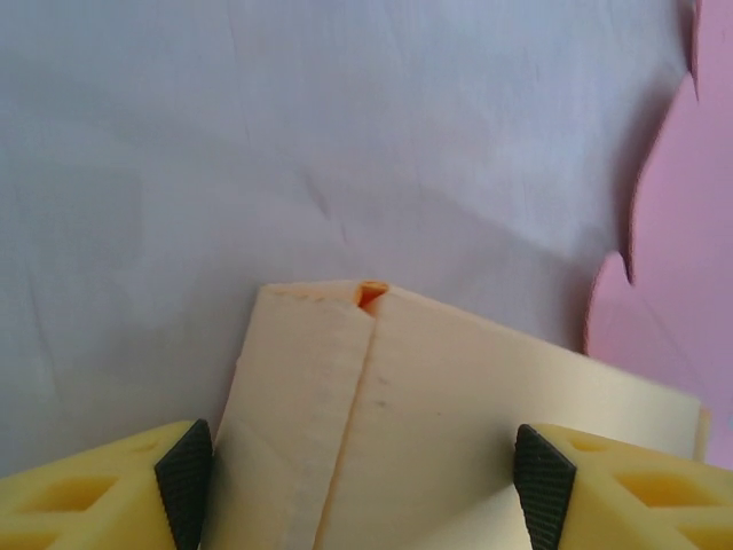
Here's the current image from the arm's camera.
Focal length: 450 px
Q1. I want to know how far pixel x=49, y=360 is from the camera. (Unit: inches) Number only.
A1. 3.2

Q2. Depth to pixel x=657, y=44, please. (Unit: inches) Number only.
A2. 7.2

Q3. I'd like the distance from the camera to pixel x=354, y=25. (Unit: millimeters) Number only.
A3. 107

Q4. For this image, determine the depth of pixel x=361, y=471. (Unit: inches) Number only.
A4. 3.1

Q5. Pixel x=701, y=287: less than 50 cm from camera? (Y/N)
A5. Y

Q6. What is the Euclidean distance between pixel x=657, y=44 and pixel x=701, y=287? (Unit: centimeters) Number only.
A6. 12.2

